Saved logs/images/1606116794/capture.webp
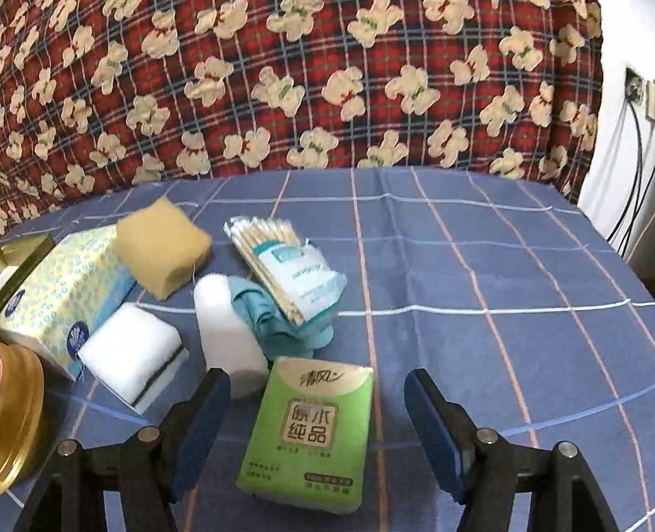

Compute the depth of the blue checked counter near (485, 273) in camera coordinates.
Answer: Roughly 9.0 in from the viewpoint.
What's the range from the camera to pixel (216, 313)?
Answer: Maybe 6.4 in.
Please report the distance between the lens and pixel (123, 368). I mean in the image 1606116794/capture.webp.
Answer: 5.1 in, roughly.
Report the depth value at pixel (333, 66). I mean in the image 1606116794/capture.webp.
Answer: It's 13.6 in away.
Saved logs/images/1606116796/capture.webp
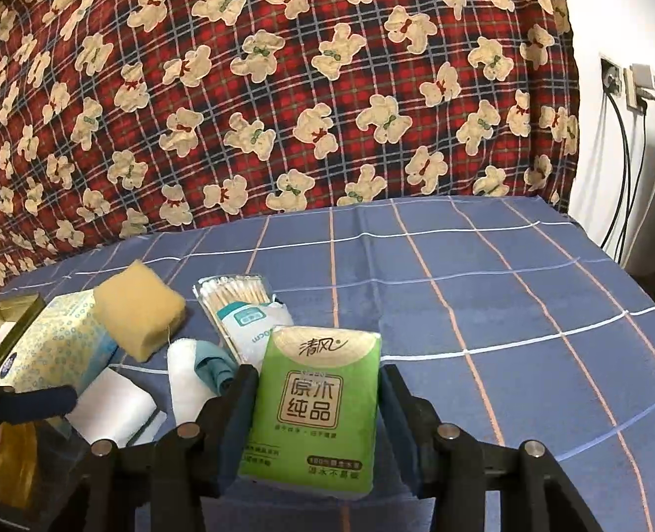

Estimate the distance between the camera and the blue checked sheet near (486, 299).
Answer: The depth is 9.0 in.
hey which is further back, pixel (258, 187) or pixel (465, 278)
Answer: Pixel (258, 187), I'd say.
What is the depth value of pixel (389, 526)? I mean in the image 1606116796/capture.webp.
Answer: 3.9 in or so.
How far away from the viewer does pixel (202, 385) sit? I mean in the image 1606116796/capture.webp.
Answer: Depth: 5.8 in.
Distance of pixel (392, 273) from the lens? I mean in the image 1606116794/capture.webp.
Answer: Depth: 9.1 in.
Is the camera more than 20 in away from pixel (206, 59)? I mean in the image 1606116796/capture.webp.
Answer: no
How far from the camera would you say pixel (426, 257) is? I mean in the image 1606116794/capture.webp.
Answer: Roughly 9.8 in.
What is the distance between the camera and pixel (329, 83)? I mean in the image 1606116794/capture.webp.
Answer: It's about 14.2 in away.
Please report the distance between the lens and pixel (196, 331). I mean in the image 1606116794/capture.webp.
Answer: It's about 7.4 in away.
